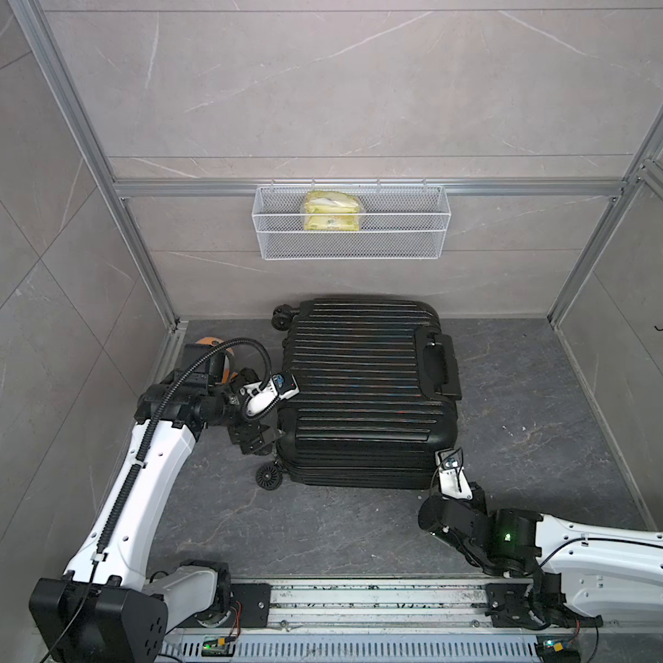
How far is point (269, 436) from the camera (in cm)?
67.6
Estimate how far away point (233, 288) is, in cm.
120.1
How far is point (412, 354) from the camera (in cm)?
87.1
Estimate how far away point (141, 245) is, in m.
1.041
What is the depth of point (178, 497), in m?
0.887
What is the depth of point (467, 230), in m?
1.046
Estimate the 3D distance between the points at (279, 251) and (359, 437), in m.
0.501
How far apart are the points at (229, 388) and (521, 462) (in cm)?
68.9
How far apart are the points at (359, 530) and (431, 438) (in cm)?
27.1
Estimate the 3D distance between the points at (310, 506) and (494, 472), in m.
0.425
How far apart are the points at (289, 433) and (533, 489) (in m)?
0.569
